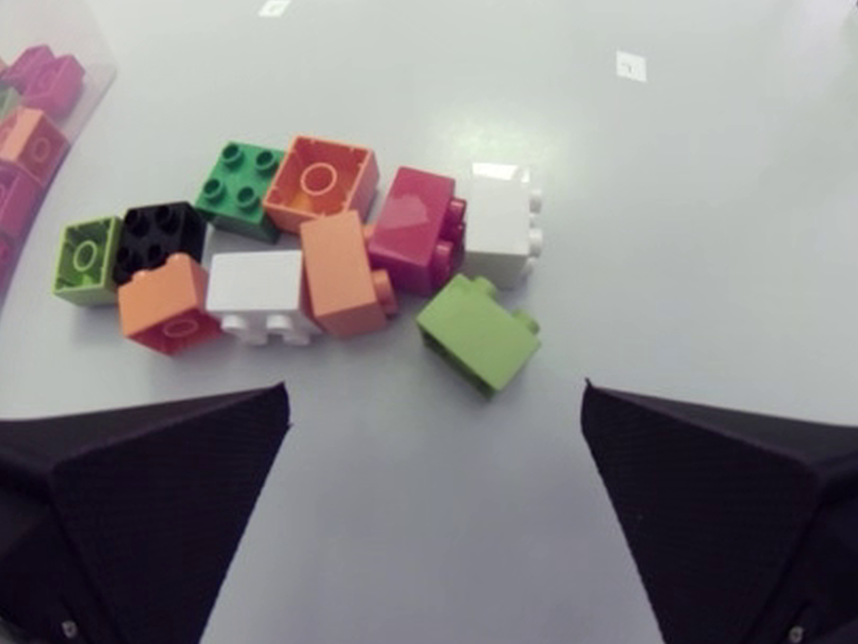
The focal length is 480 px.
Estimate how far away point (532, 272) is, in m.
0.17
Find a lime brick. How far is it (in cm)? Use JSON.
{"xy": [479, 331], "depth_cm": 13.3}
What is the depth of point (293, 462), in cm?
15.1
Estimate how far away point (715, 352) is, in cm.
15.7
